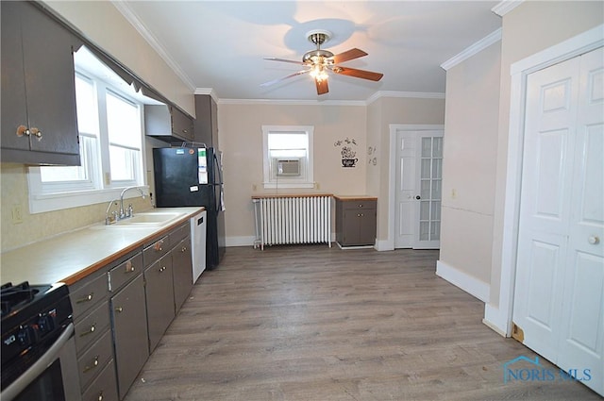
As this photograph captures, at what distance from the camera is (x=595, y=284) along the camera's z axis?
66.0 inches

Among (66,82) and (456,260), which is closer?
(66,82)

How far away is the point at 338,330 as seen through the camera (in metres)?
2.37

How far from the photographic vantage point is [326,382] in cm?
179

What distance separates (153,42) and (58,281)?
8.01 ft

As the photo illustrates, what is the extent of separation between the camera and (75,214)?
207cm

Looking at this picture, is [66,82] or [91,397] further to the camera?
[66,82]

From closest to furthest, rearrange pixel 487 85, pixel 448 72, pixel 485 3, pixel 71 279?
pixel 71 279, pixel 485 3, pixel 487 85, pixel 448 72

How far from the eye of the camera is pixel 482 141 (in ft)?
9.43

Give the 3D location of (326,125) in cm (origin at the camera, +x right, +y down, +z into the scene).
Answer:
(45, -139, 515)

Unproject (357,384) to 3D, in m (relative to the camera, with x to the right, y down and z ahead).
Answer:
(0.35, 1.18, 1.77)

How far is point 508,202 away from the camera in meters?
2.18

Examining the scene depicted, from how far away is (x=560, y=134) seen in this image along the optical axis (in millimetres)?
1832

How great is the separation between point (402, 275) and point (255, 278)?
1920 millimetres

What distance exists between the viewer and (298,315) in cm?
263

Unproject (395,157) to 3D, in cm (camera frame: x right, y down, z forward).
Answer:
(158, -73, 465)

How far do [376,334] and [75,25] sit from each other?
2.97 meters

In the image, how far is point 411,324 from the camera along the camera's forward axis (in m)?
2.46

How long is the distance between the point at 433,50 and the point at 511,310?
2660 mm

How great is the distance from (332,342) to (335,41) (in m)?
2.78

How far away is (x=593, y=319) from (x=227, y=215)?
4.63m

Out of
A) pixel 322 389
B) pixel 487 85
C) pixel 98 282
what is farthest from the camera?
pixel 487 85

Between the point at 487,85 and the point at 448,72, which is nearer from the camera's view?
the point at 487,85
